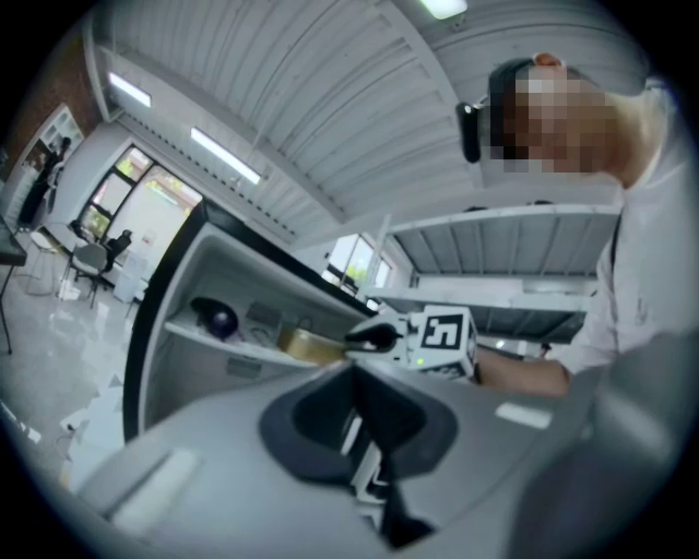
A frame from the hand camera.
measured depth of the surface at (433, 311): 212 millimeters.
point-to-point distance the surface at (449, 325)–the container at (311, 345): 203 millimeters.
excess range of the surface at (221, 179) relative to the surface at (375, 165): 1003 millimeters.
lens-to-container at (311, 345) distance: 250 millimeters.
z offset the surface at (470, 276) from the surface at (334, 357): 836 millimeters.
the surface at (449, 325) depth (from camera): 182 millimeters.
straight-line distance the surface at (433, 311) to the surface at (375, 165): 1983 millimeters.
